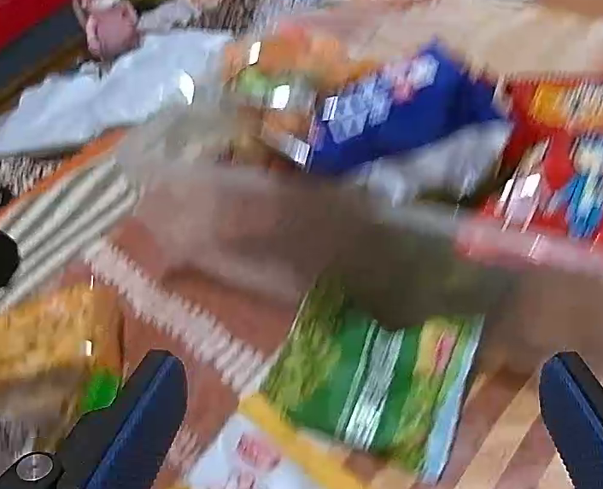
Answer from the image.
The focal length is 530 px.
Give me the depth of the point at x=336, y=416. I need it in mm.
Maybe 178 millimeters.
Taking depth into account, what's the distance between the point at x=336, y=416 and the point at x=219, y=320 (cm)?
Approximately 8.1 centimeters.
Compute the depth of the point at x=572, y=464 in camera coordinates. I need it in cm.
Roughly 8.5 centimeters from the viewpoint.
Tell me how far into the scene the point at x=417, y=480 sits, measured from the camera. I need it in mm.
163 millimeters.
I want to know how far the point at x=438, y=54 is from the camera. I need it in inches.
It's roughly 6.6 inches from the lens.
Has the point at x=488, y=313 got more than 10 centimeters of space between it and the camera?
yes
